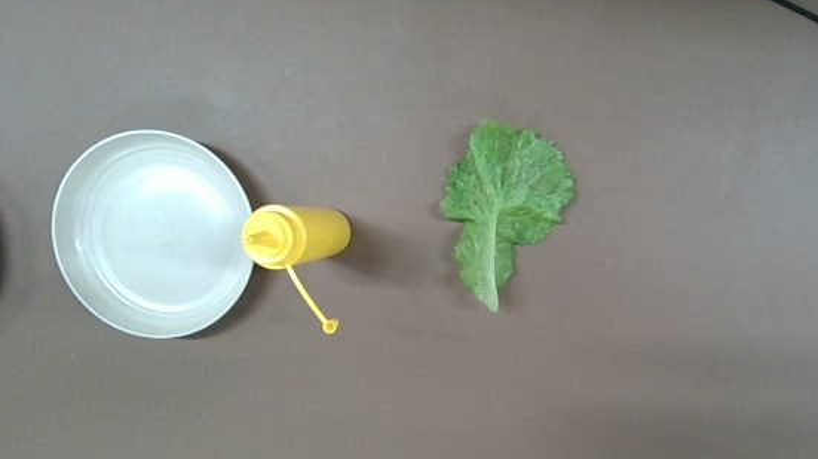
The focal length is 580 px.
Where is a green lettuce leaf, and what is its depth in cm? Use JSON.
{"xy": [509, 187], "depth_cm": 53.4}
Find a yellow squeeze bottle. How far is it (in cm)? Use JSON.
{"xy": [282, 236], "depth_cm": 41.3}
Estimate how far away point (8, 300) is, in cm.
58.2
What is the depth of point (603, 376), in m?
0.57
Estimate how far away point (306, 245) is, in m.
0.43
